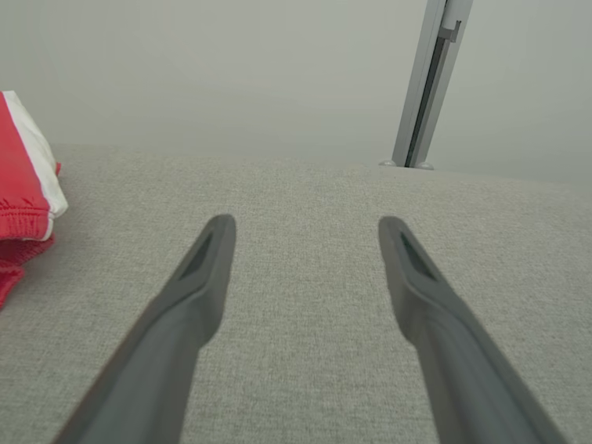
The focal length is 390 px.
Operator: The gathered elastic hem at (x=5, y=225) vs the spot at (x=434, y=71): is the first one farther from the camera? Reply YES or NO.
Robot: NO
Operator: What is the distance between the gathered elastic hem at (x=5, y=225) and the spot at (x=178, y=290), measured point to point?
Robot: 0.177 m
Operator: distance from camera to the spot at (x=444, y=167)?
Robot: 0.760 m
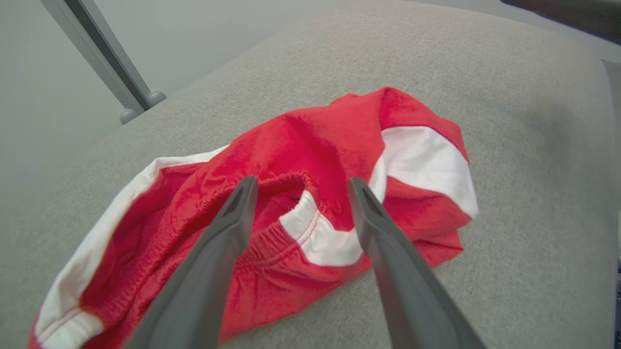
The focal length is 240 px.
Operator: The spot at (x=512, y=113) vs the spot at (x=340, y=302): is the first one farther from the camera? Reply YES or NO.
Robot: YES
Operator: What is the distance between the spot at (x=393, y=286) and the spot at (x=236, y=223), measured point to point?
Robot: 0.051 m
Operator: distance from camera to the spot at (x=561, y=184)?
Robot: 0.182 m
